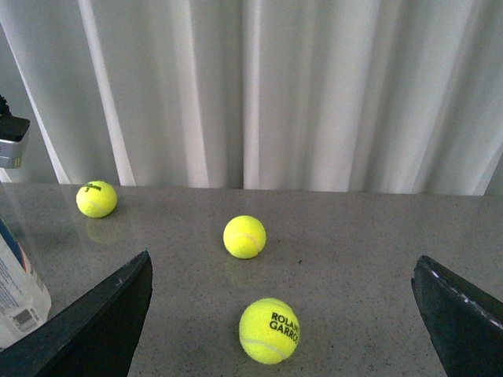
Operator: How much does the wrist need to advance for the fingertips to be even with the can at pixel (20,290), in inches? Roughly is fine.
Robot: About 6 inches.
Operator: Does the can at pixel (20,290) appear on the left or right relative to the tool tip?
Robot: Left.
